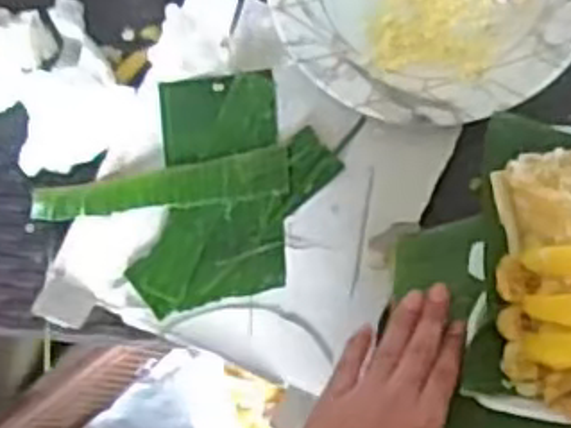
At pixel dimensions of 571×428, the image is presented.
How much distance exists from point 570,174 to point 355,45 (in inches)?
6.61

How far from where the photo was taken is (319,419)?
0.562 m

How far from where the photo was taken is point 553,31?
61.8cm

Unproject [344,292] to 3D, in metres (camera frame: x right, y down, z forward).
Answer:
(0.039, 0.051, 0.642)

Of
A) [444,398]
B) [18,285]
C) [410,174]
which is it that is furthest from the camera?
[18,285]

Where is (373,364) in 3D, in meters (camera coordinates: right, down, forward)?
(0.052, 0.089, 0.586)

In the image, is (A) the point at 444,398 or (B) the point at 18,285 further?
(B) the point at 18,285

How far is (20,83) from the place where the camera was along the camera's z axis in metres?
0.705

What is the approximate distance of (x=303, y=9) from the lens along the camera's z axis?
663 mm

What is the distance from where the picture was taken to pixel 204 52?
68.4 centimetres

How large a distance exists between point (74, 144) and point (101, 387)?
1.170 ft

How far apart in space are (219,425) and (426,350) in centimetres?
42.4

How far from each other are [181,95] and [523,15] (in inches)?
9.05

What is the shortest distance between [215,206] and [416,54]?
16.4cm

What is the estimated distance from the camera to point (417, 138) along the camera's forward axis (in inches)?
25.13

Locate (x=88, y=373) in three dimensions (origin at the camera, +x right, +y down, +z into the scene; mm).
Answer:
(-175, 147, 964)

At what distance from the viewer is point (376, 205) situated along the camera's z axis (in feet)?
2.104

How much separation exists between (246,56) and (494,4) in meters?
0.170

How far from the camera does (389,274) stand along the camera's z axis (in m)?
0.630

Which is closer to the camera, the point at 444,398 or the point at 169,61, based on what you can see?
the point at 444,398

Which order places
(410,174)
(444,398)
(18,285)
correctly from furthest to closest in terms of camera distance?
(18,285), (410,174), (444,398)

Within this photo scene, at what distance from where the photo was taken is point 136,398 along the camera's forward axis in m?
0.993
